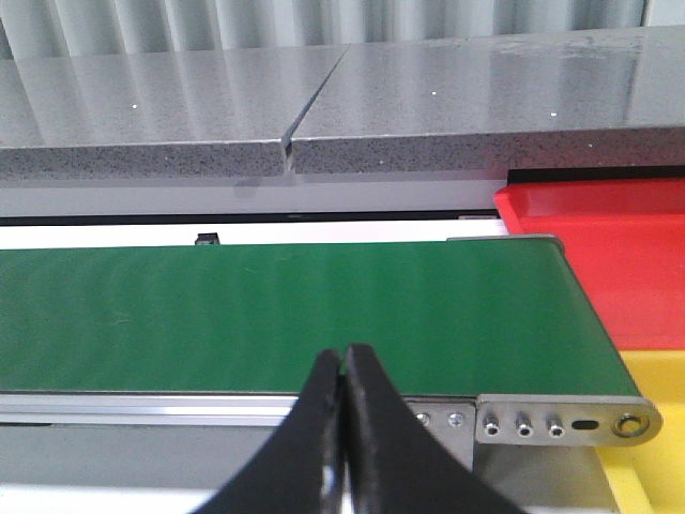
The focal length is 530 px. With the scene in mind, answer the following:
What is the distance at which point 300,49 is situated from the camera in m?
1.038

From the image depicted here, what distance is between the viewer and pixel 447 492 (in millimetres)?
63

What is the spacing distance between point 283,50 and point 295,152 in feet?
1.933

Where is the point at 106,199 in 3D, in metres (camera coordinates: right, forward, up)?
(-0.260, 0.593, 0.050)

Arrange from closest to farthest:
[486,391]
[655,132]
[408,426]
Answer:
[408,426], [486,391], [655,132]

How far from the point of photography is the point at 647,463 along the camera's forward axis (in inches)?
11.43

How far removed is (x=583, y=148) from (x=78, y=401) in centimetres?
45.6

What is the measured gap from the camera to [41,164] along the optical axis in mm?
565

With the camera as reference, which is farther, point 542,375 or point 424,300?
point 424,300

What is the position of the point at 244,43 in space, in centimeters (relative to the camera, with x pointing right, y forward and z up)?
(-19.7, 110.5, 41.9)

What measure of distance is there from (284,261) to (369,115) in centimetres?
27.7

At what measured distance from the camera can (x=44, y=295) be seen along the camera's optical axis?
34.6 cm

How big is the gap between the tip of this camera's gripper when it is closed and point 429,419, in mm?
150

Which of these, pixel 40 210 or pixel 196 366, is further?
pixel 40 210

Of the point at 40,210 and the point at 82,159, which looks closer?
the point at 82,159

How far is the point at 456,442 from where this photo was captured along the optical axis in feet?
0.842

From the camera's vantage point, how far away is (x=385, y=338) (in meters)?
0.285

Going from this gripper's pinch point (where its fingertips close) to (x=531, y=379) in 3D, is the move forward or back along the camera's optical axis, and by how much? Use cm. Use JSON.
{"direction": "forward", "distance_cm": 13.7}

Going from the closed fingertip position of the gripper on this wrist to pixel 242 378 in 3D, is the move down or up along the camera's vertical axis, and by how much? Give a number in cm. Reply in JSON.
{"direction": "down", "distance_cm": 3.6}

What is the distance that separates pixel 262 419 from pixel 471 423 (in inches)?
3.97

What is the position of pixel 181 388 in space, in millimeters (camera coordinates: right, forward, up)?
(-79, 265, -72)

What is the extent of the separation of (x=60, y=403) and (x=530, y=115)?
1.573 feet

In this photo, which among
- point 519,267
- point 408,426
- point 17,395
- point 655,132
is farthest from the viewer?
point 655,132

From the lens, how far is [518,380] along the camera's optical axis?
25.3 cm

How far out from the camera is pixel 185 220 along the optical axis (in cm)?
59.7

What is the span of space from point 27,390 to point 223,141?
1.035 ft

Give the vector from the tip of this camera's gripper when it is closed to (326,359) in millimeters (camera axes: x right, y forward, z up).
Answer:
(-5, -11, 9)
